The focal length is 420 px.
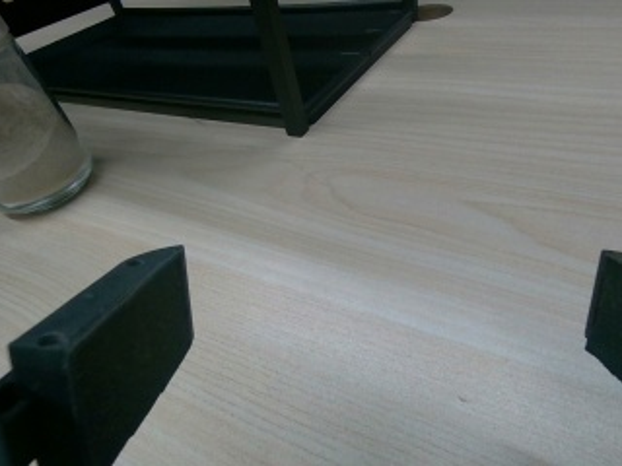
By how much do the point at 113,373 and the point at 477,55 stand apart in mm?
415

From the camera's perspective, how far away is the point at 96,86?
0.46m

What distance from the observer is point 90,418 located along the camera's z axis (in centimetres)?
6.5

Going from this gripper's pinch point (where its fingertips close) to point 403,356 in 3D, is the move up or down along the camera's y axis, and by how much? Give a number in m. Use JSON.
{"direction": "down", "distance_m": 0.048}

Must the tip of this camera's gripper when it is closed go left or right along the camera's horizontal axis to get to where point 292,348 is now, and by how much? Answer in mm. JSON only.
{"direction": "left", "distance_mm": 27}

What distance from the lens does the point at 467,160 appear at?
276mm

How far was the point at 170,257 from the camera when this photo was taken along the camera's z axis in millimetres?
89

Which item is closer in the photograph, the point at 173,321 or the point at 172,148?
the point at 173,321

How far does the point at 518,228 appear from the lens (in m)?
0.22

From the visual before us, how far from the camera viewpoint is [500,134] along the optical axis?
0.29m

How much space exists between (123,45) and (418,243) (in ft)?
1.65

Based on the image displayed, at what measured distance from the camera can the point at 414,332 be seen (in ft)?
0.63

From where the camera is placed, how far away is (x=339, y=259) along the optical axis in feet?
0.77

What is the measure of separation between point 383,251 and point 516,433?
110 millimetres

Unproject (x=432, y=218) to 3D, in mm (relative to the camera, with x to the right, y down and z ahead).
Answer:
(71, -9, 242)

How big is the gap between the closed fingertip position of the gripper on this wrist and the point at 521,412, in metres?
0.10

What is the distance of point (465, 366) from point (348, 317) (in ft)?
0.19

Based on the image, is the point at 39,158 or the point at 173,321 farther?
the point at 39,158

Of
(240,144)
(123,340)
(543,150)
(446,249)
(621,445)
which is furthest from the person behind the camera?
(240,144)

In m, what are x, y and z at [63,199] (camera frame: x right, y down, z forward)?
(-0.182, -0.025, 0.329)

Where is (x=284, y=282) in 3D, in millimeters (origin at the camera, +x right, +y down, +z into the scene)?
(-14, 27, 231)

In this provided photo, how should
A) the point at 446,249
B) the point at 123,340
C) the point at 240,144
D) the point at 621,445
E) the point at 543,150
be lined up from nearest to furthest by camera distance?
the point at 123,340 < the point at 621,445 < the point at 446,249 < the point at 543,150 < the point at 240,144

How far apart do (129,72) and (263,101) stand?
205 millimetres

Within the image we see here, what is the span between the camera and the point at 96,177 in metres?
0.35

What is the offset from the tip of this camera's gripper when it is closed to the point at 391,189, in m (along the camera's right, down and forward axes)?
(0.033, -0.035, 0.158)

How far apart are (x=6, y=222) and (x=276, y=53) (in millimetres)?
235
